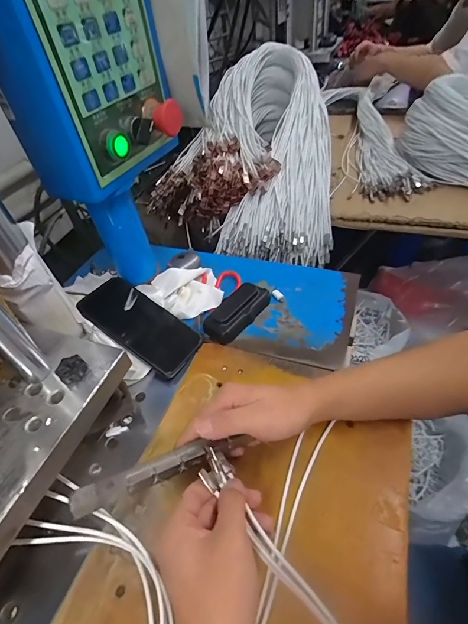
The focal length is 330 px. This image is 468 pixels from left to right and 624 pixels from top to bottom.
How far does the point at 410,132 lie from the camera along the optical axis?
74.6cm

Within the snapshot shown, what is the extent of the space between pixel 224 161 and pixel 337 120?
1.922 feet

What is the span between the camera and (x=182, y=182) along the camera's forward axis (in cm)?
70.5

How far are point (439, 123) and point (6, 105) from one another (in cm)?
77.8

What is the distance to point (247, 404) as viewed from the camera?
0.30m

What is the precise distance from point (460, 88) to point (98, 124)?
0.80 metres

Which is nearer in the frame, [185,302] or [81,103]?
[81,103]

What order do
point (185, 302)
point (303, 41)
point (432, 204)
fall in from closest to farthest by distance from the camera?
1. point (185, 302)
2. point (432, 204)
3. point (303, 41)

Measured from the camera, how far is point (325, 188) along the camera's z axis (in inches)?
27.57

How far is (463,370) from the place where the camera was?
12.81 inches

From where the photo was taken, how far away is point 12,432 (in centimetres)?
26.4

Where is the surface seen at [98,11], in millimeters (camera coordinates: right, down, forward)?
(-127, -283, 316)

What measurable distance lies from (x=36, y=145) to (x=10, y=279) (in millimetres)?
144

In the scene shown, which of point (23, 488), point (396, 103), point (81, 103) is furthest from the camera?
point (396, 103)

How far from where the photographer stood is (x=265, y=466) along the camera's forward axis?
33.5cm

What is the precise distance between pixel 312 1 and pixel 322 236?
3.271 ft

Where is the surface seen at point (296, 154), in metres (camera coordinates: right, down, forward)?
(0.126, -0.315, 0.669)

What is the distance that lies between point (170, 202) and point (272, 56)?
45.1 centimetres

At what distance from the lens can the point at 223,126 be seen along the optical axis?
72.6cm

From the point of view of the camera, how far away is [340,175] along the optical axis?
2.587 ft

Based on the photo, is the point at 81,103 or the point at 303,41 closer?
the point at 81,103

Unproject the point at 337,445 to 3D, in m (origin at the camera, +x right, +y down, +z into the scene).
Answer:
(0.106, 0.136, 0.342)

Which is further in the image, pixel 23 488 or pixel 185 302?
pixel 185 302
